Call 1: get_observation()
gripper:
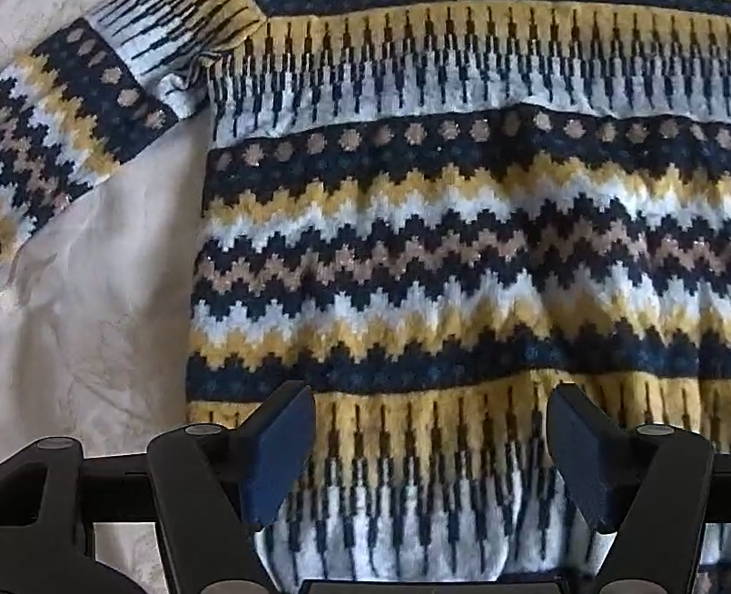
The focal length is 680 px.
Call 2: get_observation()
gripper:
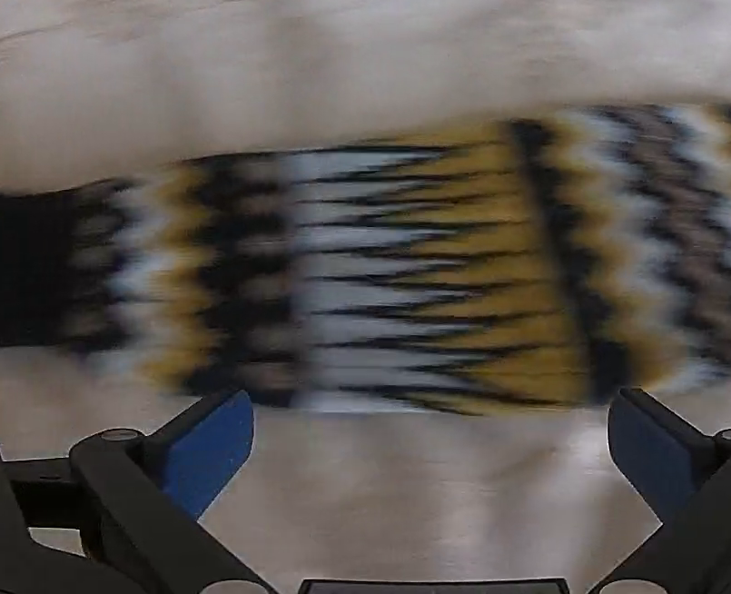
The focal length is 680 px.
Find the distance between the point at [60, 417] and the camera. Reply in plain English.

Along the camera's viewing axis, the point at [60, 417] is 0.201 meters out.

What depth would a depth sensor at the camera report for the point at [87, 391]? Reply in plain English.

From the lens, the point at [87, 391] is about 0.205 meters away.

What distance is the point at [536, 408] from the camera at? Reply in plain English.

From the viewpoint of this photo, the point at [536, 408] is 0.217 meters away.

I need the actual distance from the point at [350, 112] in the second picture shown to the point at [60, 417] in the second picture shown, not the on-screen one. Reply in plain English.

Straight-line distance, the point at [350, 112] in the second picture shown to the point at [60, 417] in the second picture shown: 0.162 meters.

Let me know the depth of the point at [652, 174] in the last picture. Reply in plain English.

The estimated depth of the point at [652, 174] in the last picture from the camera is 0.246 meters.

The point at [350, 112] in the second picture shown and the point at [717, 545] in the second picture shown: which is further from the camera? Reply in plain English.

Of the point at [350, 112] in the second picture shown and the point at [717, 545] in the second picture shown, the camera is farther from the point at [350, 112] in the second picture shown.

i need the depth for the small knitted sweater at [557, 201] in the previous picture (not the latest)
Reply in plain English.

The photo places the small knitted sweater at [557, 201] in the previous picture (not the latest) at a depth of 0.301 meters.

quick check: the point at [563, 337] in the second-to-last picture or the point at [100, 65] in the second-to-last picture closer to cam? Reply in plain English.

From the camera's viewpoint, the closer of the point at [563, 337] in the second-to-last picture and the point at [100, 65] in the second-to-last picture is the point at [563, 337] in the second-to-last picture.

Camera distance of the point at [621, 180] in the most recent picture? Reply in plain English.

The camera's distance to the point at [621, 180] in the most recent picture comes out to 0.245 meters.

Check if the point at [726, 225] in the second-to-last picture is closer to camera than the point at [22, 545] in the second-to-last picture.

No.

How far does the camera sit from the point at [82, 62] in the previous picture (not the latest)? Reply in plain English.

Along the camera's viewing axis, the point at [82, 62] in the previous picture (not the latest) is 0.364 meters out.

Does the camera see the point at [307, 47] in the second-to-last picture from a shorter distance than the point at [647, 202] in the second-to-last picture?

No.

